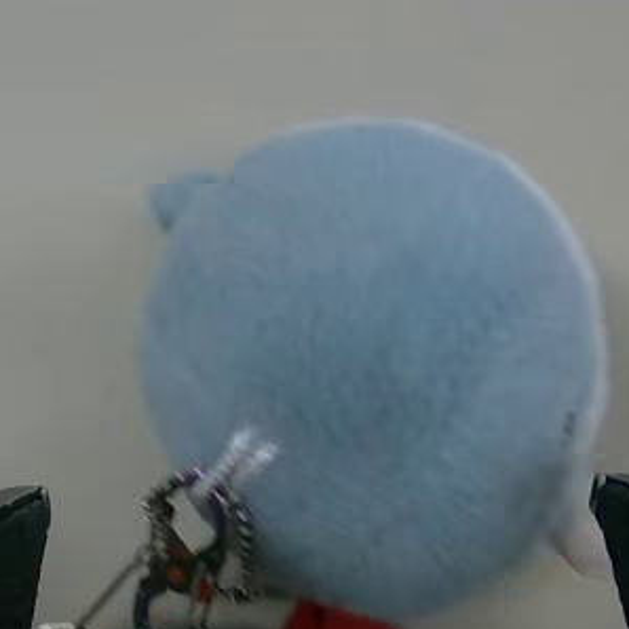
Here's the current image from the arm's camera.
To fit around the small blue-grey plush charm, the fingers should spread 7.0 cm.
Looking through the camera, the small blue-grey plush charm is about 11.8 cm away.
